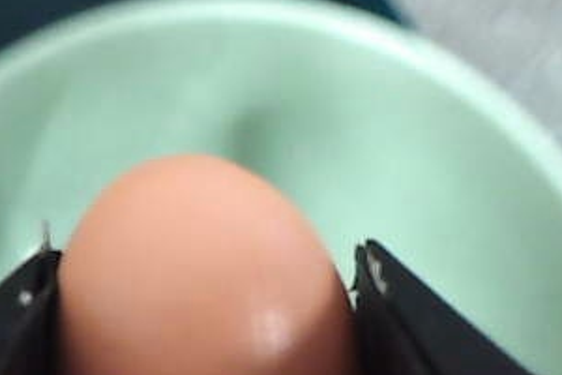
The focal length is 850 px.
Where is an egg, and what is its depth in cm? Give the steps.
Position in the image: (210, 374)
Edge pixels: (57, 337), (354, 337)
Size in pixels = 354 - 57 = 297 px
Physical size ≈ 3.9 cm
Distance from the camera = focal length × physical size / size in pixels = 850 × 3.9 / 297 = 11.2 cm
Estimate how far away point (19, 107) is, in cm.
14.2
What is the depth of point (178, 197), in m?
0.115
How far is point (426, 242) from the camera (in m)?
0.172
